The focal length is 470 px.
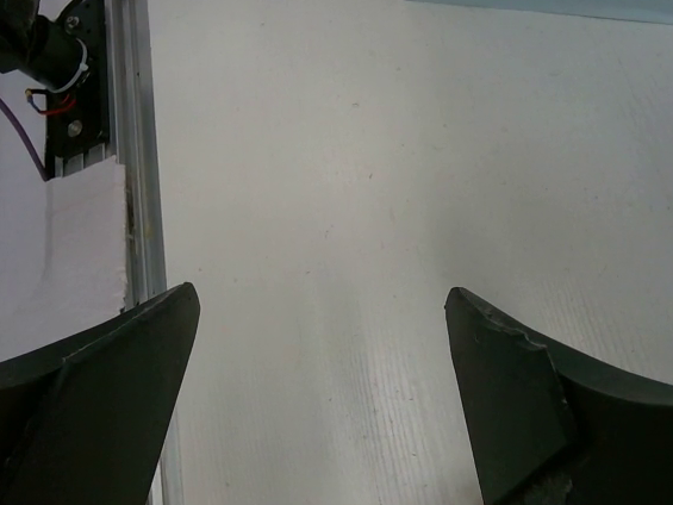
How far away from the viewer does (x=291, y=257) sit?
37.4 centimetres

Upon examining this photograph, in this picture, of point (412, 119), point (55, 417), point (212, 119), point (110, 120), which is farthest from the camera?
point (110, 120)

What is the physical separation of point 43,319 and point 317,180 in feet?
1.02

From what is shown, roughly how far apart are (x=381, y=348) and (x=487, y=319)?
0.731 ft

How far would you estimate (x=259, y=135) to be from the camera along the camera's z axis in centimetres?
41.5

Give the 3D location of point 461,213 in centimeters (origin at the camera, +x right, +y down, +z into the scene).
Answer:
(8.9, -2.8, 33.1)

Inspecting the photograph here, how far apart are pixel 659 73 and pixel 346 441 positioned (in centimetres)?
32.6

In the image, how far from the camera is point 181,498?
360mm

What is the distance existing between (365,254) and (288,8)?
10.14 inches

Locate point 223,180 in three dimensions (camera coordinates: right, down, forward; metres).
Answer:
(-0.101, -0.064, 0.418)

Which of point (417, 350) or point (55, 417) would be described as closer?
point (55, 417)

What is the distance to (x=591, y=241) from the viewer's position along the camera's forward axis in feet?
0.97

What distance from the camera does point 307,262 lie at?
0.37 metres

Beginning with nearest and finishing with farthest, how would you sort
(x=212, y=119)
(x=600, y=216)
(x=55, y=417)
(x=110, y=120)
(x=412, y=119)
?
1. (x=55, y=417)
2. (x=600, y=216)
3. (x=412, y=119)
4. (x=212, y=119)
5. (x=110, y=120)

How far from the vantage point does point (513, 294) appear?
305 mm

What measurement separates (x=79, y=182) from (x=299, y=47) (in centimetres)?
27.2

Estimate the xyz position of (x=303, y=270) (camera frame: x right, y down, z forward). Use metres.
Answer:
(-0.026, 0.014, 0.367)

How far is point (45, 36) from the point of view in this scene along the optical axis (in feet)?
1.53

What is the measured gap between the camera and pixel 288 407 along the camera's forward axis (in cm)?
34.5

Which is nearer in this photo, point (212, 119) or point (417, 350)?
point (417, 350)

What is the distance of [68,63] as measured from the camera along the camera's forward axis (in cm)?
49.1

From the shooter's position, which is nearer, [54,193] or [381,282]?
[381,282]

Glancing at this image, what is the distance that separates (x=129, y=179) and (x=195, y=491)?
0.973 feet
